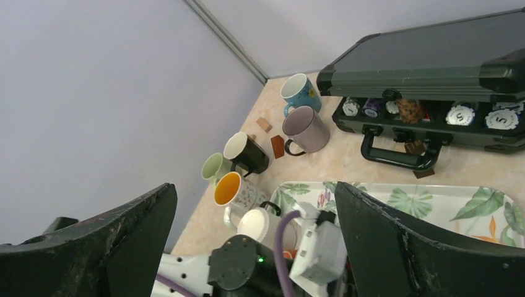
Given the white mug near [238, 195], is the case near [443, 63] left or right of it in the image?
Answer: right
Relative to the white mug, tell me if the tray near [473, 210] is right or left in the image.
Answer: right
Considering only the image's vertical axis, to reach the tray near [473, 210], which way does the case near [443, 63] need to move?
Answer: down
Would moving the gripper ahead by 200 millimeters carry its fingertips past the tray near [473, 210]?
Answer: yes
Assuming the white mug stays put, should the case near [443, 63] be carried down or up in the picture to reach it?
Answer: down
